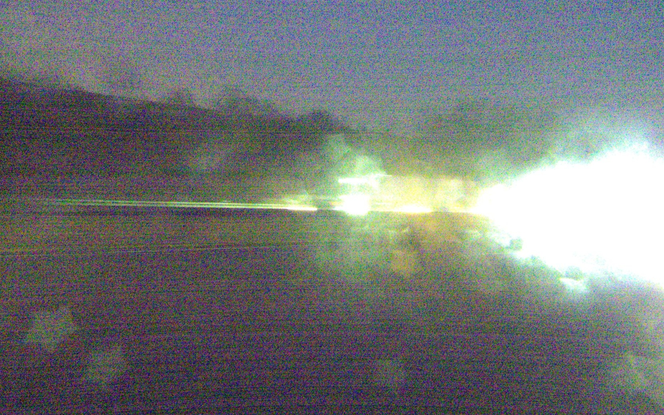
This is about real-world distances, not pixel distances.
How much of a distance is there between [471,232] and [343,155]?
103 feet

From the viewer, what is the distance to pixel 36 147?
3279cm

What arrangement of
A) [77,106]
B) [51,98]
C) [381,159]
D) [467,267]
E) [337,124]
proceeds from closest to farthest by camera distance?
[467,267] < [77,106] < [51,98] < [381,159] < [337,124]

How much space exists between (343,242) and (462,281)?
6.68m

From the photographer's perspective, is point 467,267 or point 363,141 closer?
point 467,267

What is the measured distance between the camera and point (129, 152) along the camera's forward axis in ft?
120

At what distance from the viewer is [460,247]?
1352cm

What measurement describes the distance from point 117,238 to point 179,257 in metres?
3.53

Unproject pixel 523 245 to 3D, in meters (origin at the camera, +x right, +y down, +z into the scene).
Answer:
(6.81, 1.30, 13.64)

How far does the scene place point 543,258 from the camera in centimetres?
1080

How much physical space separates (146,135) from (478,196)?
120 feet

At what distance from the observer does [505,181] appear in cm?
6428

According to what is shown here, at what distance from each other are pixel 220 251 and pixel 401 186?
1155 inches

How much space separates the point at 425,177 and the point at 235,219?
29.3 meters

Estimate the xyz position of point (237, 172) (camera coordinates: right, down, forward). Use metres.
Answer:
(-10.36, -3.71, 42.68)

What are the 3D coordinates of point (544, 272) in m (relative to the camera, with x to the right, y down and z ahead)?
(4.75, 1.39, 8.63)

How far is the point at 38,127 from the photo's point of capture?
3438 cm

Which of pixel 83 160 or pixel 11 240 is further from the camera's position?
pixel 83 160

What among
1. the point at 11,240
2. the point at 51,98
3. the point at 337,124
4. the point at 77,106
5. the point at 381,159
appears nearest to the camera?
the point at 11,240

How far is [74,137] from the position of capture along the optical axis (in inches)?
1413

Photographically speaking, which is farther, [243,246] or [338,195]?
[338,195]

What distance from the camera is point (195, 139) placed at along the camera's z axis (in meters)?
42.3

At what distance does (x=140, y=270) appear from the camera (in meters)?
7.75
